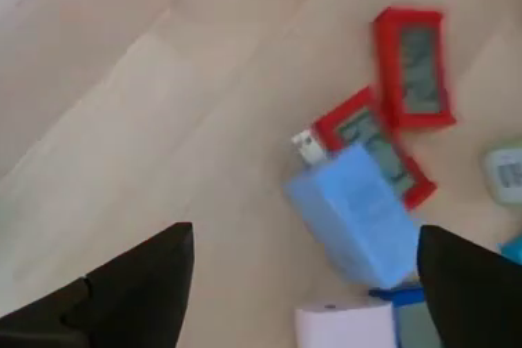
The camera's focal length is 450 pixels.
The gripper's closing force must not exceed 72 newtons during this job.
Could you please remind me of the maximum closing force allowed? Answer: The maximum closing force allowed is 72 newtons.
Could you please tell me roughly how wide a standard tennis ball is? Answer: About 6.7 centimetres
Jaw opening for the blue block at (356,209), in inches? Number only. Answer: 2.2
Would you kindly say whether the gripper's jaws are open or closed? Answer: They are open.
Estimate the distance between the camera and the blue block at (356,209). (Unit: inches) Number only. Answer: 6.9
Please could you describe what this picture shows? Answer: A blurry view from a gripper shows a light blue block, red items with grey display panels and a few other small objects on a pale surface, with dark jaws at the lower edges.
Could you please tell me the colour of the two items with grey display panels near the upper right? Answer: Both of those items are red.
